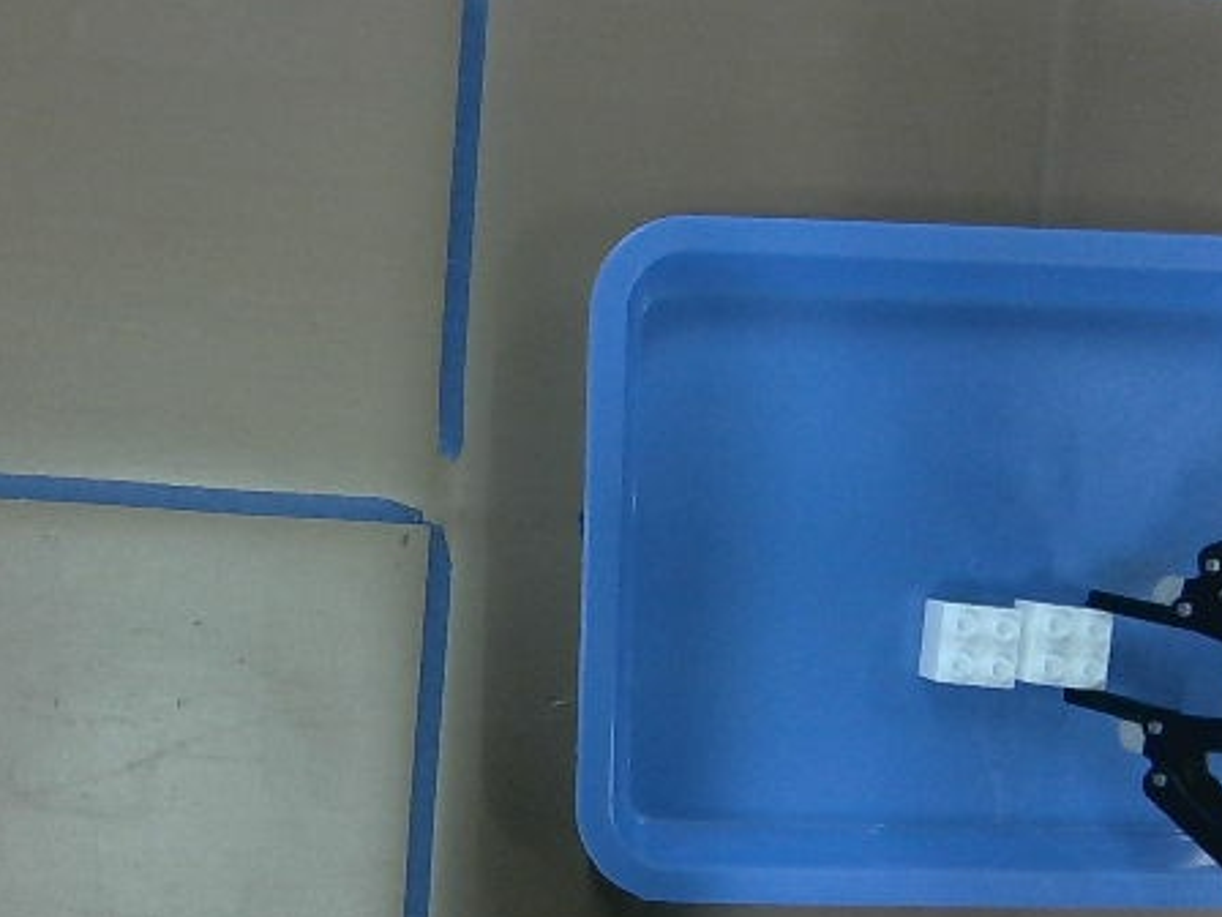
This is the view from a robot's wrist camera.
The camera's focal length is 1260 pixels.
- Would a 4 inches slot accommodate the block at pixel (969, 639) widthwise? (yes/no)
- yes
